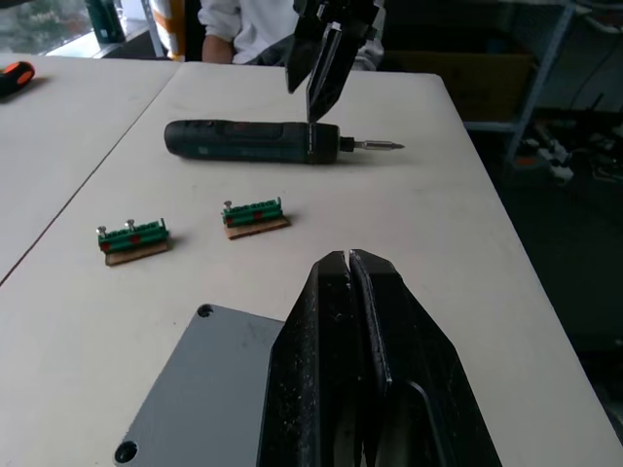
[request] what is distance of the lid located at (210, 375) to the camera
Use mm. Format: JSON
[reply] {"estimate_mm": 163}
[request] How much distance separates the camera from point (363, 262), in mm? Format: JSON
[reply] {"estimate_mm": 83}
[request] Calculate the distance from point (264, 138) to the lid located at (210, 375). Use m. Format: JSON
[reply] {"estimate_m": 0.248}
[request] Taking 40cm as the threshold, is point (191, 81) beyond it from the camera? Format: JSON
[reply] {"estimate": true}
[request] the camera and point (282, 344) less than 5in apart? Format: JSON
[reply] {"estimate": true}
